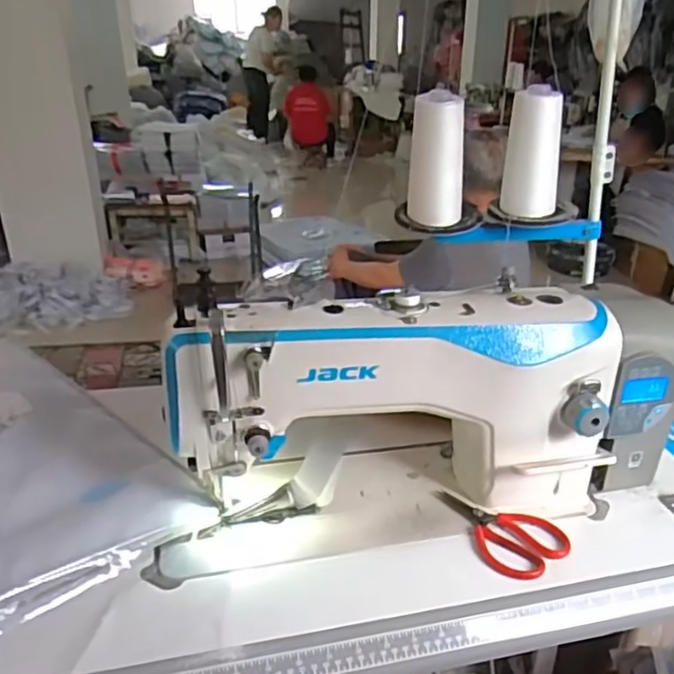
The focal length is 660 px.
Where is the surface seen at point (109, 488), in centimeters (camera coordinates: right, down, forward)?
(-23.8, 16.4, 72.7)

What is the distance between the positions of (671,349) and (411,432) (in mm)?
344

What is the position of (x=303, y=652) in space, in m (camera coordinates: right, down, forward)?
(-0.028, 0.268, 0.544)

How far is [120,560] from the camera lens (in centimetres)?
62.6

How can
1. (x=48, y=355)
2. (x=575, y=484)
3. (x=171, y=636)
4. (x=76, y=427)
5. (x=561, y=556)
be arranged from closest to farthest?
(x=171, y=636) < (x=561, y=556) < (x=575, y=484) < (x=76, y=427) < (x=48, y=355)

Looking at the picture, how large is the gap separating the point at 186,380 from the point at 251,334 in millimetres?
70

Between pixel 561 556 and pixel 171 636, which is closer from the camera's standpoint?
pixel 171 636

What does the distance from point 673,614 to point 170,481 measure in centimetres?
64.4

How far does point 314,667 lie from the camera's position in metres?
0.539

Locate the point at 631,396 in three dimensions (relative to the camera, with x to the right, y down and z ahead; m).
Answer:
(0.317, 0.064, 0.664)

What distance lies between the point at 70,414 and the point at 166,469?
6.95 inches

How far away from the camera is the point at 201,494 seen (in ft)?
2.360

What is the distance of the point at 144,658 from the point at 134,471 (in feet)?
0.819

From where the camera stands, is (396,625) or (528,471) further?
(528,471)

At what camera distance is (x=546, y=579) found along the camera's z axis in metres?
0.606

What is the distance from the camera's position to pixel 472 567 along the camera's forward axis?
62.5 centimetres

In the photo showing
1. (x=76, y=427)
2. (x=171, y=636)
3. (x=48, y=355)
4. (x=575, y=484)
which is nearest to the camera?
(x=171, y=636)

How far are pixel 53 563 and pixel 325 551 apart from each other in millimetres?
248

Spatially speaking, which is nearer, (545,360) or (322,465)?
(545,360)

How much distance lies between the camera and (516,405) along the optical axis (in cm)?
64.4

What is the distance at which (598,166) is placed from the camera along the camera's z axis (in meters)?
0.906

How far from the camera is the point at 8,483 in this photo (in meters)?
0.723

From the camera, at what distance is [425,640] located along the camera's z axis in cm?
55.9
